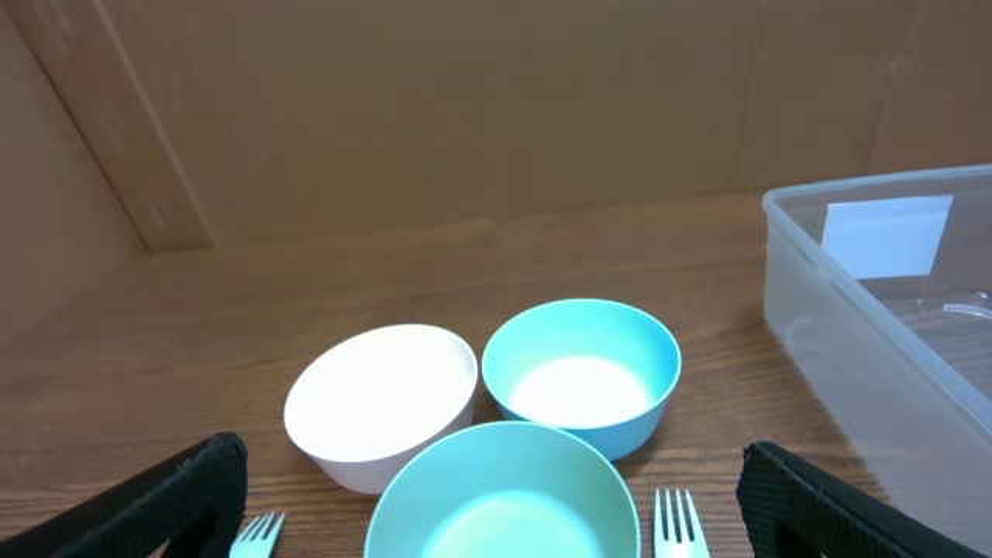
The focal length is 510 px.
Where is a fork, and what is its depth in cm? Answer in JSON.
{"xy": [256, 532], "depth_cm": 27.6}
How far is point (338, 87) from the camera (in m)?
0.543
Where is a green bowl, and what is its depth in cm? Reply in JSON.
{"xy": [512, 490], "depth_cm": 27.4}
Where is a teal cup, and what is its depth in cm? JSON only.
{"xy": [583, 357], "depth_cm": 37.2}
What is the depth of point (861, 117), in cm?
53.7
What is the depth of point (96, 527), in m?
0.061
